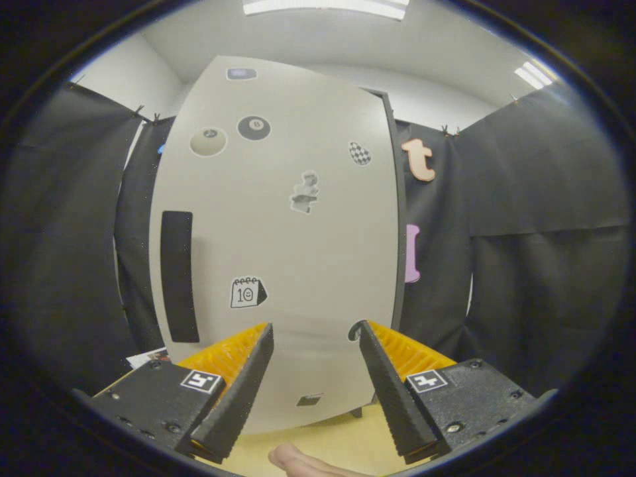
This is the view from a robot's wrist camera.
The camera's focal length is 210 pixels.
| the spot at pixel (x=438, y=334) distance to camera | 838 mm. |
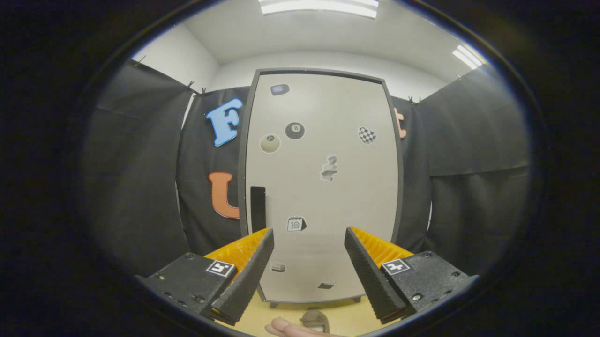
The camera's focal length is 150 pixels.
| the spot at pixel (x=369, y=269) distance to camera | 72 mm. |
